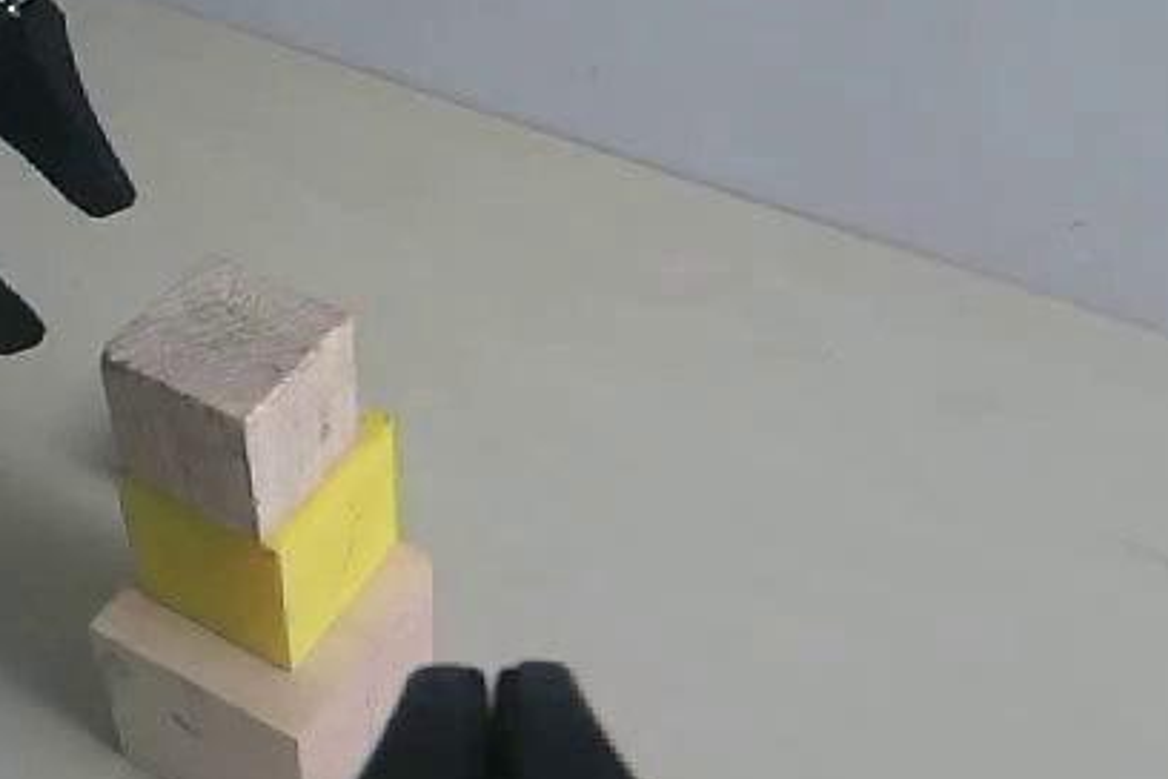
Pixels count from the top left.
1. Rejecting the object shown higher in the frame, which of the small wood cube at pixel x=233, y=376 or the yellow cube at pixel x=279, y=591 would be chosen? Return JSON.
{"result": "the yellow cube"}
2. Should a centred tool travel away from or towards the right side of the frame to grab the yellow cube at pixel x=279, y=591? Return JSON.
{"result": "away from"}
